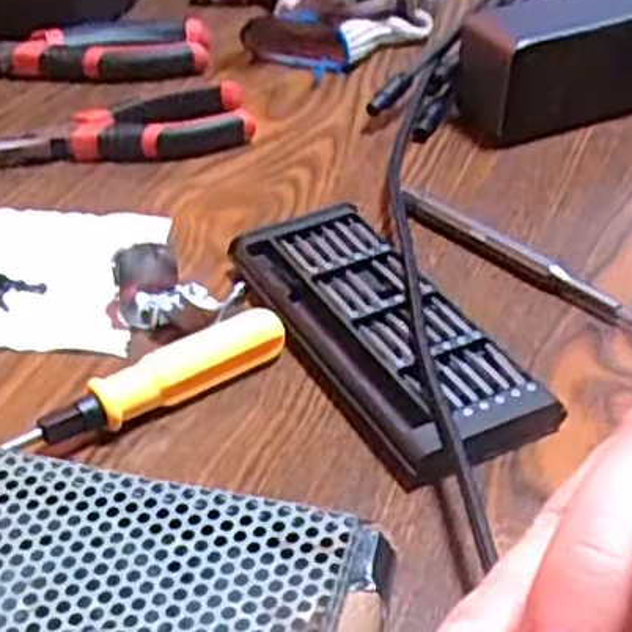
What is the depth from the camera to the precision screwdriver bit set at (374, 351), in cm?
38.7
